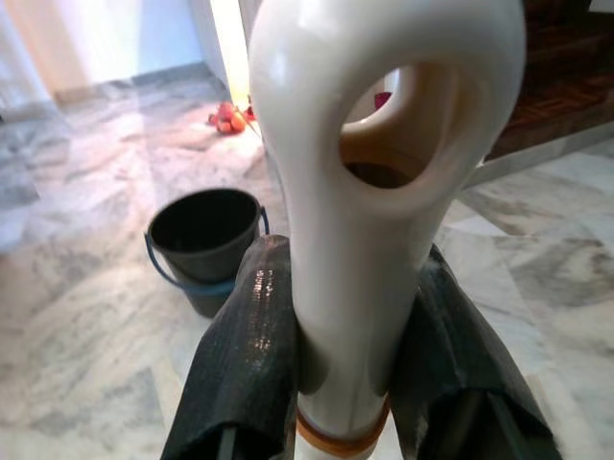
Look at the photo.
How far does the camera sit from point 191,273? 941 millimetres
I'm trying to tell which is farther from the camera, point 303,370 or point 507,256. Point 507,256
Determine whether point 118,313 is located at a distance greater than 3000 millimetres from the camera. Nope
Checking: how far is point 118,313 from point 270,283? 1255 millimetres
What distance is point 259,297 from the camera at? 68 millimetres
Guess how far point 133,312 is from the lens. 1160 millimetres
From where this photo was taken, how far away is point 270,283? 70 millimetres
